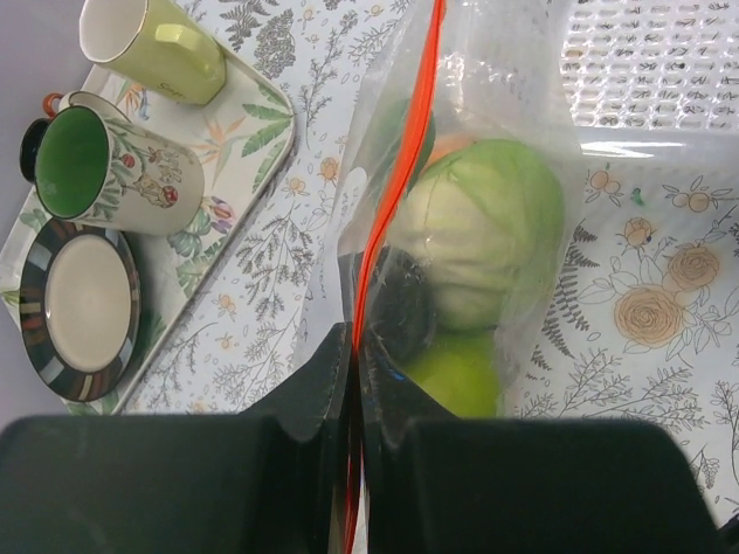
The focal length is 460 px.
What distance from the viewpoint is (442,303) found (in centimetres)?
20.0

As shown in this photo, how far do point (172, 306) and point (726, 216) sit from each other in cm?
48.3

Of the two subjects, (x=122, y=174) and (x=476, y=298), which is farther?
(x=122, y=174)

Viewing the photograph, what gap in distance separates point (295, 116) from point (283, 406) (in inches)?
15.72

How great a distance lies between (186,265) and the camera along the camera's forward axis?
0.477 m

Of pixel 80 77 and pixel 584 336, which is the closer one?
pixel 584 336

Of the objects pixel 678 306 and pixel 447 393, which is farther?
pixel 678 306

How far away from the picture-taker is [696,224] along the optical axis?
300mm

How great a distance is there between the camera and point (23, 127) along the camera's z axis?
0.534 metres

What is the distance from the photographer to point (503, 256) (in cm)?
20.8

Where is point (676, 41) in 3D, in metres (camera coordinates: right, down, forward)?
(0.206, -0.158, 0.310)

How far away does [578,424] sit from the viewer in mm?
33

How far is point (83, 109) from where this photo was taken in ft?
1.280

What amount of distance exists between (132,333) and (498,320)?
40.4cm

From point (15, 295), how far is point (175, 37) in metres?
0.452

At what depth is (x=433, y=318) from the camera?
0.647 ft

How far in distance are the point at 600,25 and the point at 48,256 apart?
620mm

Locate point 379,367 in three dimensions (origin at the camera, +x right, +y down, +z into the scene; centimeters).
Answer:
(0.2, 2.0, 10.2)

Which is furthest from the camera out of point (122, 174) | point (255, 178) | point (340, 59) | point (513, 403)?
point (255, 178)

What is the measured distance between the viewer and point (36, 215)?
590 mm

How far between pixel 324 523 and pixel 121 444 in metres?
0.039

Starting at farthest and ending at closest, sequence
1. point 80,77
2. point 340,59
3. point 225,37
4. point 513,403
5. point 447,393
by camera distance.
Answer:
point 80,77 → point 225,37 → point 340,59 → point 513,403 → point 447,393

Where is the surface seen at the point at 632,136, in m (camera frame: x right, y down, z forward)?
(0.181, -0.097, 0.317)
